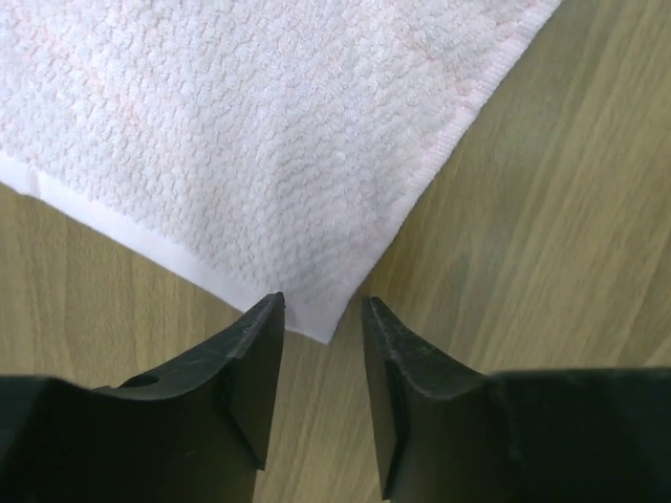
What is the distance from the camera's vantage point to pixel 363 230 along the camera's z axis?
14.4 centimetres

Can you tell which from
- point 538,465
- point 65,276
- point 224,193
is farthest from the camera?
point 65,276

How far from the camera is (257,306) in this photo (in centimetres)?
13.0

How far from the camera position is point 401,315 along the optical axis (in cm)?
15.6

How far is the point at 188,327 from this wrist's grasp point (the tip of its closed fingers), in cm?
6.3

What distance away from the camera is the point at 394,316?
11.8cm

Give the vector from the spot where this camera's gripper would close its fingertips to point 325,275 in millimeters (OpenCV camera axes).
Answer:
(1, -10, 4)

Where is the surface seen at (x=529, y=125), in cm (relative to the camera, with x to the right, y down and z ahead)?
(5.8, -4.0, 12.3)

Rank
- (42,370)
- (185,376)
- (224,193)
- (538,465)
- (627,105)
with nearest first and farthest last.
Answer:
1. (538,465)
2. (185,376)
3. (627,105)
4. (224,193)
5. (42,370)

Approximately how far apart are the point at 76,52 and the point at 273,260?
0.094 m

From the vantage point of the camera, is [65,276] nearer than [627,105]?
No

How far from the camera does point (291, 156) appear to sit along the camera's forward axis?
138 millimetres

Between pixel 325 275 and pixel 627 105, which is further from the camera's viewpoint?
pixel 325 275

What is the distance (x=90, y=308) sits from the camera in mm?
175

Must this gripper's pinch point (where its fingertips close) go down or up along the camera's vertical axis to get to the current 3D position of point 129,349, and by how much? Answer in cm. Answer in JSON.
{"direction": "down", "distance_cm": 2.5}

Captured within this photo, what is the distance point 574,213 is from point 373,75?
0.254ft

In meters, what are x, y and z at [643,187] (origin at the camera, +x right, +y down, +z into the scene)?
(0.095, -0.022, 0.126)

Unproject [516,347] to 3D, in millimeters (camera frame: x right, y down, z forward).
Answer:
(67, 34, 155)

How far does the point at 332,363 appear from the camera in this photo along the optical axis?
0.554 feet

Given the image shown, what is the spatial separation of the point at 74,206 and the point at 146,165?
0.120ft

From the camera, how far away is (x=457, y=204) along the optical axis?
13.6 cm

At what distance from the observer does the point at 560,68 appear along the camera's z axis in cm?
11.6

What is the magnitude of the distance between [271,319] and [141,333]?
85 mm

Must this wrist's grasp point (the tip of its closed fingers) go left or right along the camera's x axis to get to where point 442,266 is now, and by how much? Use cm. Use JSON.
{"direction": "right", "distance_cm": 4.3}

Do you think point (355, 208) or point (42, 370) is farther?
point (42, 370)

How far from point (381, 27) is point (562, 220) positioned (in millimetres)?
83

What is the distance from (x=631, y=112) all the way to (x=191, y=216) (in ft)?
0.477
